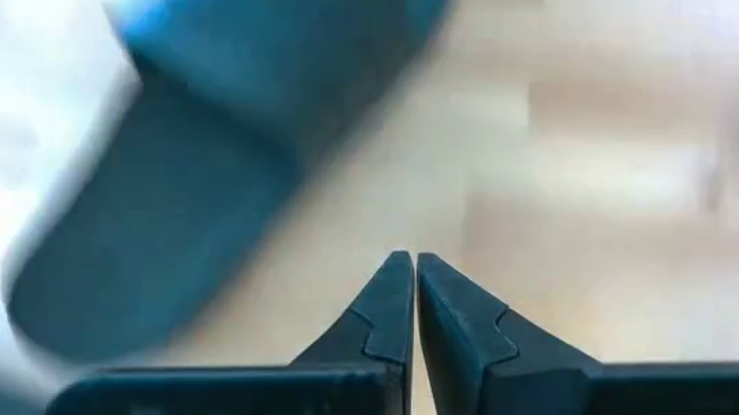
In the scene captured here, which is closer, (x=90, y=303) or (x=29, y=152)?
(x=90, y=303)

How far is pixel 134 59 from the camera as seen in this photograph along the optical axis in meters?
0.22

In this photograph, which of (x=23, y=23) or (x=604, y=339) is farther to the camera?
(x=23, y=23)

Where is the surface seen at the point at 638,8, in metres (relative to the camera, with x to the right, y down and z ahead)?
(0.115, -0.085, 0.184)

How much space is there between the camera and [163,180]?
201 millimetres

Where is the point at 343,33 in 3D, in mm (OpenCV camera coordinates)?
(-11, -74, 188)

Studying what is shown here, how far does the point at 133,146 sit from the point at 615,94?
21.4 centimetres

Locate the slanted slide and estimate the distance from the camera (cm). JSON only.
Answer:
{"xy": [220, 129], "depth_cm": 19.8}

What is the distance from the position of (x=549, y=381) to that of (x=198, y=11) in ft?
0.66

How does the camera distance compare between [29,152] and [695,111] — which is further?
[29,152]

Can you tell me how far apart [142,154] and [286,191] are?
0.07m

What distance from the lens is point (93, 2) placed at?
0.23m

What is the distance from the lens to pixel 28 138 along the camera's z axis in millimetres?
231

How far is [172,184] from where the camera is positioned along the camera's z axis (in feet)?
0.66

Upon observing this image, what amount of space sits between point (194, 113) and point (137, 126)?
0.103 ft

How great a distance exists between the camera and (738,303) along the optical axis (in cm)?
16.6

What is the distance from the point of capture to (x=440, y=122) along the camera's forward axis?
7.65 inches

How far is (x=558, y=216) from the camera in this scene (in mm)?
181
